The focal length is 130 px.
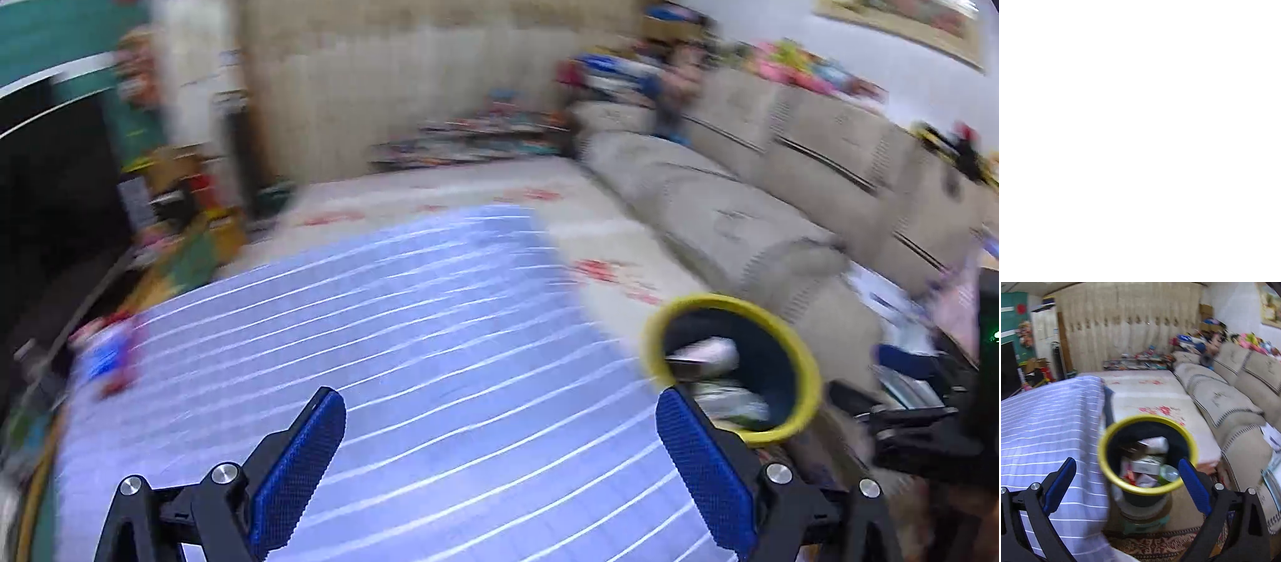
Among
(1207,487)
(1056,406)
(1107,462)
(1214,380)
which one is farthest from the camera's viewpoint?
(1214,380)

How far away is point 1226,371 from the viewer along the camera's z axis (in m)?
1.407

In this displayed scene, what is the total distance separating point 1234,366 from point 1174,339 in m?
1.339

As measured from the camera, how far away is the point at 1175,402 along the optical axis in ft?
4.519

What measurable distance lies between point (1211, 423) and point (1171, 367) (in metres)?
1.662

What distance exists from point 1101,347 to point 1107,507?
286.6 cm

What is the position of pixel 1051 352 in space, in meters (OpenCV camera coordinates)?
(-1.629, -1.325, 1.810)

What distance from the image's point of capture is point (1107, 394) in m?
0.562

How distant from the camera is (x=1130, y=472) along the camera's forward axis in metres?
0.325

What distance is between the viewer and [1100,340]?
2.272 metres

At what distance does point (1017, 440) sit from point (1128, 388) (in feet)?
5.027

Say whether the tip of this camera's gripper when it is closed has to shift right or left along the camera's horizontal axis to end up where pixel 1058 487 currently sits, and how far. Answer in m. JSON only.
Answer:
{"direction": "left", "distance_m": 0.040}

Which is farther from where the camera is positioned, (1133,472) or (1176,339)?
(1176,339)

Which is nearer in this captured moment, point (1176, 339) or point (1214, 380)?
point (1214, 380)

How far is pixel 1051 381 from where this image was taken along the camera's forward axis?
1.944m

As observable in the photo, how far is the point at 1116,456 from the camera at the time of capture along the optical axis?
37.3 centimetres

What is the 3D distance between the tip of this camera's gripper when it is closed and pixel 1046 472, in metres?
0.163

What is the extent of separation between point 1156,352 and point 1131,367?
0.713 meters

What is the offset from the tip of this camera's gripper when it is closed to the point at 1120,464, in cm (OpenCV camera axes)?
(-4.9, 9.6, 26.6)

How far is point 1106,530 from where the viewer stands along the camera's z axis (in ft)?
1.923

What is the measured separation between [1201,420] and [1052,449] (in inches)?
46.28

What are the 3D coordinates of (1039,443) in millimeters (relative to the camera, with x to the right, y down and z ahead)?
(-220, 46, 225)

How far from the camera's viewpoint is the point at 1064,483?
75mm

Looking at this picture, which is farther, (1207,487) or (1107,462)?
(1107,462)

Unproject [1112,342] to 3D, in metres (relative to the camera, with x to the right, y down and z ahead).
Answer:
(-0.553, -1.653, 2.336)

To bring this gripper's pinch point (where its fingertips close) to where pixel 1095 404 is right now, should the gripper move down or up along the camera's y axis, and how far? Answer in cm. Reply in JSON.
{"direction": "up", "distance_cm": 9.6}

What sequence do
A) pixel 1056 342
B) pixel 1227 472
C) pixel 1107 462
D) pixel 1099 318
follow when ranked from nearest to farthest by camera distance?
pixel 1107 462, pixel 1227 472, pixel 1056 342, pixel 1099 318
